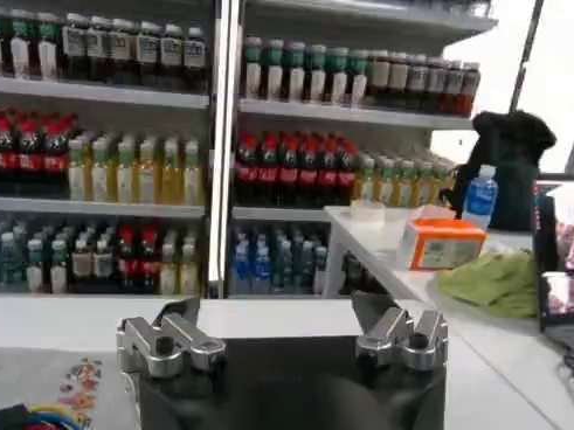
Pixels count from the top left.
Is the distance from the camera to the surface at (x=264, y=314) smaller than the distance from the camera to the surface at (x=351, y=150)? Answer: yes
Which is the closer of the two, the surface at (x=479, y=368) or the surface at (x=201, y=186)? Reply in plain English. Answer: The surface at (x=479, y=368) is closer to the camera.
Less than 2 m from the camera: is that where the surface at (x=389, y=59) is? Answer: yes
